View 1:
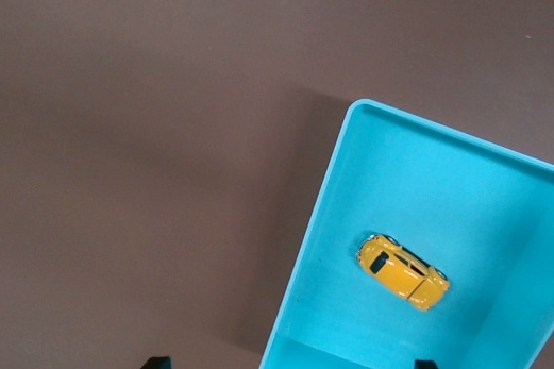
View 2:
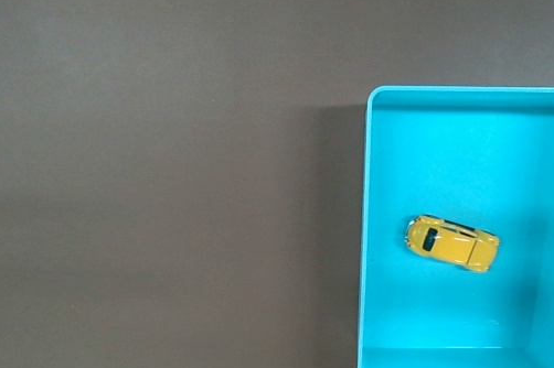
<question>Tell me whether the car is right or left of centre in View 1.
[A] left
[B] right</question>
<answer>[B]</answer>
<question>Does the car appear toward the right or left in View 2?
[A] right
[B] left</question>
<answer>[A]</answer>
